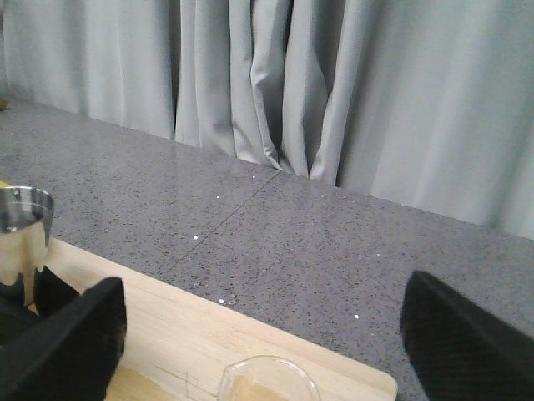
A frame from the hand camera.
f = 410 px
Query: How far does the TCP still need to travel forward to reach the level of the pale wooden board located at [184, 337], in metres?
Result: 0.140 metres.
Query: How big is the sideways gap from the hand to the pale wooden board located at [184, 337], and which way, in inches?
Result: 2.4 inches to the left.
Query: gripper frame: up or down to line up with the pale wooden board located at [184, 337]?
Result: Down.
